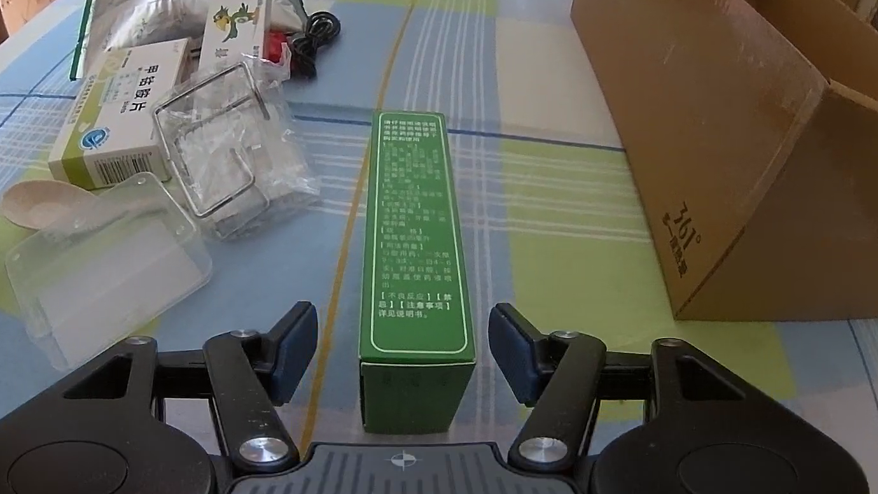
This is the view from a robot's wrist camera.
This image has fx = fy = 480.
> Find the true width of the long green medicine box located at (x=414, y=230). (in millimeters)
around 26 millimetres
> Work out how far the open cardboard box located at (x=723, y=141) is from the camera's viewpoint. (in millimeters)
around 164 millimetres
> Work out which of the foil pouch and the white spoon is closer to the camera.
the white spoon
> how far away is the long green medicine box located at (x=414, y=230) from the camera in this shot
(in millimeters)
around 133 millimetres
